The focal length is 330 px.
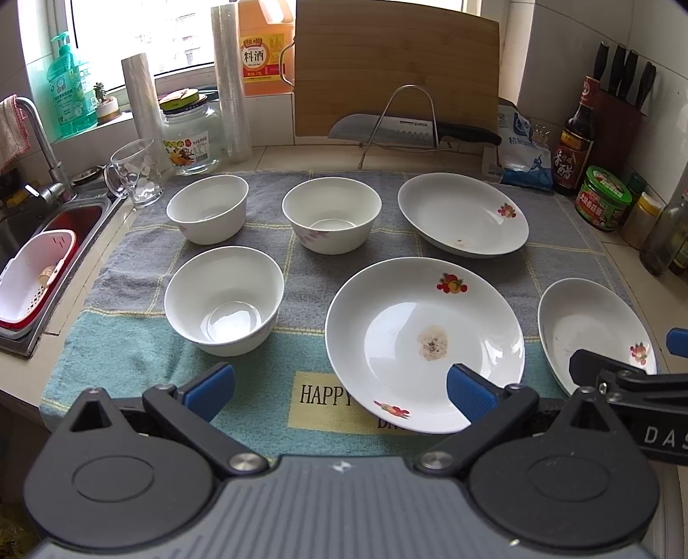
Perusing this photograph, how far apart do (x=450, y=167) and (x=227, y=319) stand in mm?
464

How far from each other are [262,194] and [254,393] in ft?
0.997

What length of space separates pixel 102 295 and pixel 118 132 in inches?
17.50

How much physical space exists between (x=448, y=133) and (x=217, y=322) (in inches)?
17.96

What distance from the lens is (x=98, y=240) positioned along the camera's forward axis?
0.412 metres

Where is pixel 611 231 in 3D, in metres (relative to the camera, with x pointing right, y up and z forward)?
(0.503, 0.094, 0.454)

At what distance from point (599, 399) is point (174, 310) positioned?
11.66 inches

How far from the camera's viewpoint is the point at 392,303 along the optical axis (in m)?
0.321

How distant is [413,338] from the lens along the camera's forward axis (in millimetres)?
296

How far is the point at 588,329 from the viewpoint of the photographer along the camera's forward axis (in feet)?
0.985

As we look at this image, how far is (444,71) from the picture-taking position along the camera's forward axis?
448 millimetres

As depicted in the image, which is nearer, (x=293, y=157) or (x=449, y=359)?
(x=449, y=359)

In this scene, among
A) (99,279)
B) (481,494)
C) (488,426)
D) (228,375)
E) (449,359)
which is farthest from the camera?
(99,279)

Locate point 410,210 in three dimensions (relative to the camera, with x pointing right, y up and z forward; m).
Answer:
(0.087, 0.090, 0.416)

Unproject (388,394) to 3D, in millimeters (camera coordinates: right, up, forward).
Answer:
(37, -94, 255)

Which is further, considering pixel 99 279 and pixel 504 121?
pixel 504 121

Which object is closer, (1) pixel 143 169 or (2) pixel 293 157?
(1) pixel 143 169

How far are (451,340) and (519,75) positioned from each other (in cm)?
54.6

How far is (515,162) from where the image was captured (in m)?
0.500

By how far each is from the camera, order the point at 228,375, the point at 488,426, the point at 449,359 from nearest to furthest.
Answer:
1. the point at 488,426
2. the point at 228,375
3. the point at 449,359

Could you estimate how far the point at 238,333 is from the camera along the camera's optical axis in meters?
0.290

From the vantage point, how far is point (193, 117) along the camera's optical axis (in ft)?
1.490

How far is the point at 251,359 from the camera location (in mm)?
281
